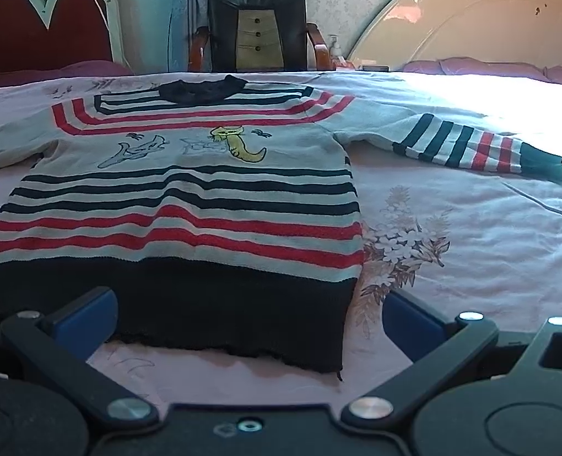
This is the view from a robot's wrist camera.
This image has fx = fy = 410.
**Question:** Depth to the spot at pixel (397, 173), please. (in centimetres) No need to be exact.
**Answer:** I'd say 42 centimetres.

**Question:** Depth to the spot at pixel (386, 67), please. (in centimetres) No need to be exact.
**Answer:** I'd say 191 centimetres.

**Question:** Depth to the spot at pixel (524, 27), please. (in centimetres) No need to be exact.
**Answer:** I'd say 175 centimetres.

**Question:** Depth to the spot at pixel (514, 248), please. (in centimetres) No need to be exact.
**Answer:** I'd say 33 centimetres.

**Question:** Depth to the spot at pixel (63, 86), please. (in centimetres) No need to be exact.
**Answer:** I'd say 71 centimetres.

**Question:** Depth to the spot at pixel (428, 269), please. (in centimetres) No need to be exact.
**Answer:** I'd say 31 centimetres.

